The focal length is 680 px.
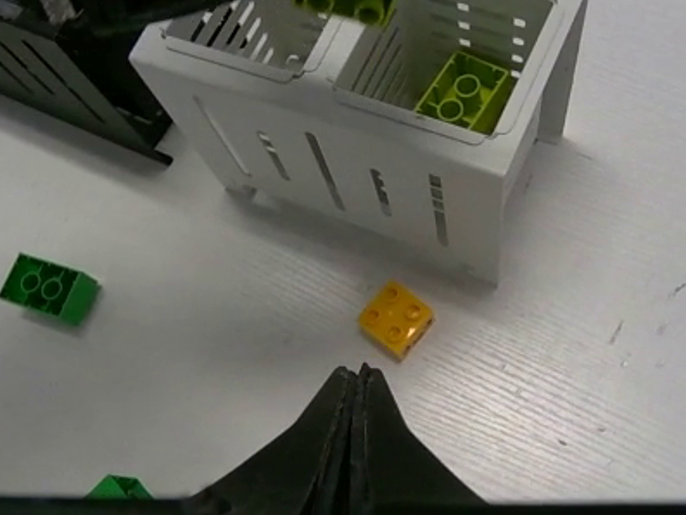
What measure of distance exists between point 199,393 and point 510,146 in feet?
0.768

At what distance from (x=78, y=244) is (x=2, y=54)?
0.120 metres

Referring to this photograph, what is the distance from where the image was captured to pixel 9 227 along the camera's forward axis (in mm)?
474

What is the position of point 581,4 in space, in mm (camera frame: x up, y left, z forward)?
(111, -105, 297)

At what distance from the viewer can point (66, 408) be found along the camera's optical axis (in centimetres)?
41.5

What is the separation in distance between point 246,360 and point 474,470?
0.147 metres

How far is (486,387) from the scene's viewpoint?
1.207 feet

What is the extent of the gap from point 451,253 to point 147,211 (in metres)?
0.207

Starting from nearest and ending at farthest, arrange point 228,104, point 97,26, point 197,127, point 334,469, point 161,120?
point 334,469 < point 97,26 < point 228,104 < point 197,127 < point 161,120

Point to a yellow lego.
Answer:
(400, 318)

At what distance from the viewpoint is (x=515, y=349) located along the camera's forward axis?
373mm

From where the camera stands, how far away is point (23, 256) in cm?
43.5

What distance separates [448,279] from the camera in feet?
1.300

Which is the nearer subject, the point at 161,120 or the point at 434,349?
the point at 434,349

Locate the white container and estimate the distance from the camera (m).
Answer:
[405, 187], 0.323 m

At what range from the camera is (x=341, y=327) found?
39.9 cm

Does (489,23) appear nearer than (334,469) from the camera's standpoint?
No

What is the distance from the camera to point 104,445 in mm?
401

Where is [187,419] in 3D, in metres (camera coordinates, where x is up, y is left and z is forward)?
(-0.095, 0.091, 0.396)
